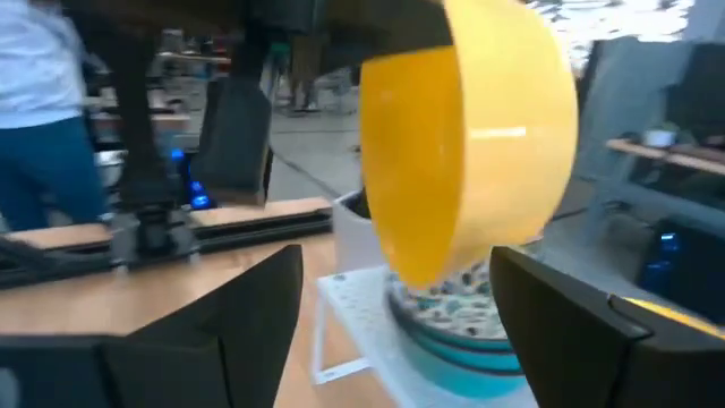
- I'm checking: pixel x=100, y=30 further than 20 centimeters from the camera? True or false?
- true
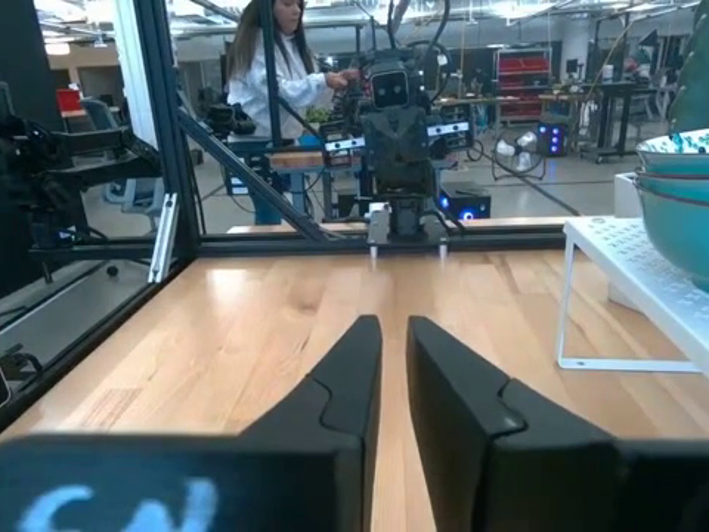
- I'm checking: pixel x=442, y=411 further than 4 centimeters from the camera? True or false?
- true
